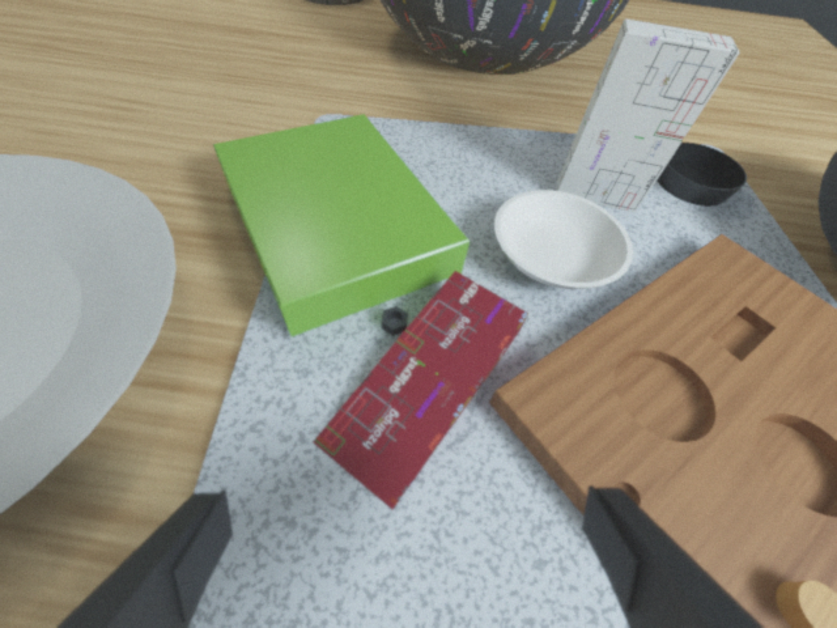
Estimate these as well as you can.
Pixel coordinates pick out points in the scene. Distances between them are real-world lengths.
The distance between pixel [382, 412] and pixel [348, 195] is 0.123 m.
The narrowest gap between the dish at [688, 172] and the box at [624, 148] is 0.027 m.
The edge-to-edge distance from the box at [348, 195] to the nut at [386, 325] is 0.008 m.
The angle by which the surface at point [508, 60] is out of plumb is 45 deg.
